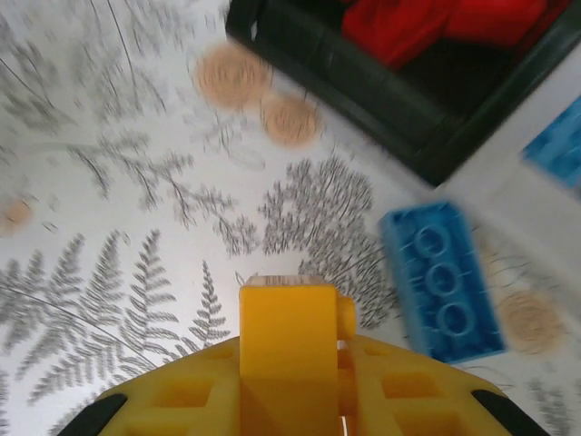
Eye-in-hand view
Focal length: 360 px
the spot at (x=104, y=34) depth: 8 inches
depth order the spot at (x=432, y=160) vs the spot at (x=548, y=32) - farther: The spot at (x=432, y=160)
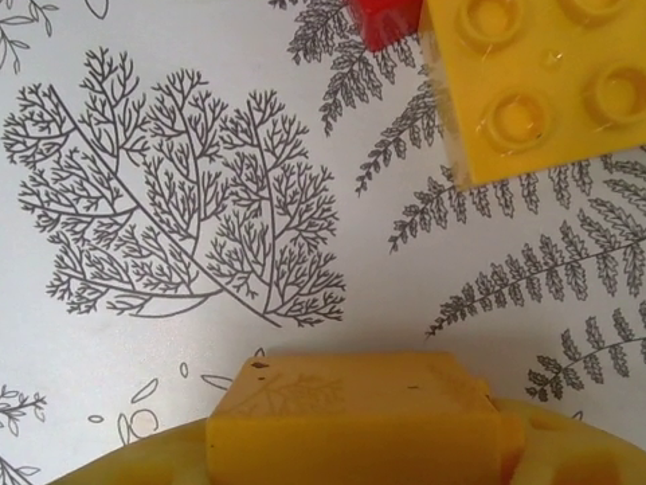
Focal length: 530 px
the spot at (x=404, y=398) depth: 3 inches
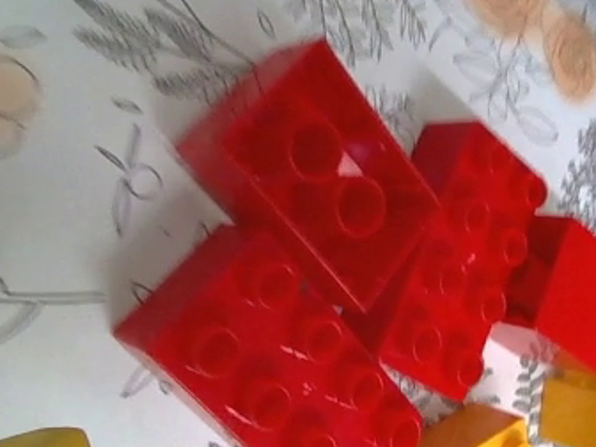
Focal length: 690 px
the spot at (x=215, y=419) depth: 5 inches
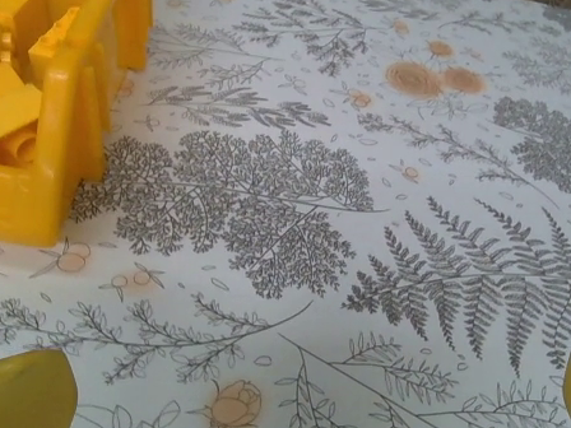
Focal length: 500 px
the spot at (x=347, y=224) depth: 10 inches
